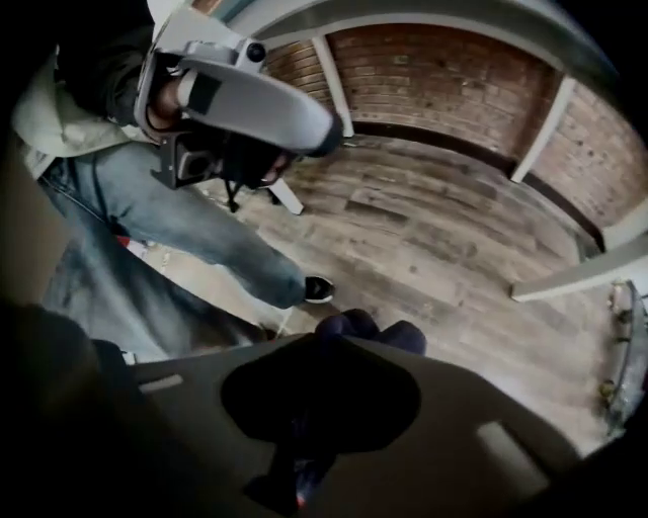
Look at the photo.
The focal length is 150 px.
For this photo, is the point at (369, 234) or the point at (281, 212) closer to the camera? the point at (369, 234)
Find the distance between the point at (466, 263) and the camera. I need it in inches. 19.6 in
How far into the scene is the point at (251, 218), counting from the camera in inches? 37.6 in
